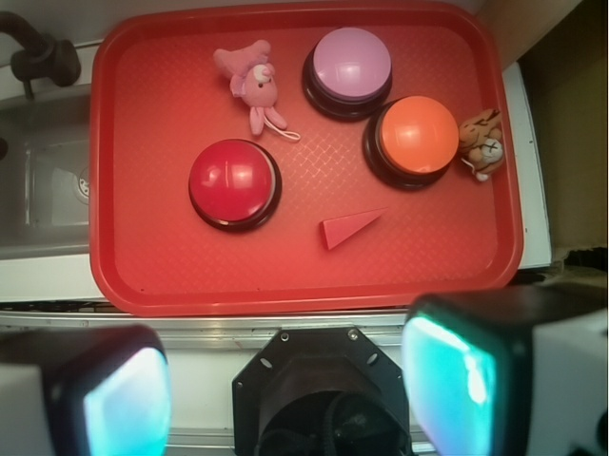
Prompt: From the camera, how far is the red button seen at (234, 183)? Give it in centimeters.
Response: Around 27.1 centimeters.

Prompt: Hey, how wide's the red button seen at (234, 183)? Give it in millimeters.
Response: Around 82 millimeters.

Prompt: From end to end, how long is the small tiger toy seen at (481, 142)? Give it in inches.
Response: Around 2.5 inches.

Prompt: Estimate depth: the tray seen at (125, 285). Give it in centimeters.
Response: Around 29.2 centimeters.

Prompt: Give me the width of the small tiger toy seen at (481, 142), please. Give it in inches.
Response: Around 1.5 inches.

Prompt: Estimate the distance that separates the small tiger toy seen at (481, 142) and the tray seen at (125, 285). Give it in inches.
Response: Around 14.1 inches.

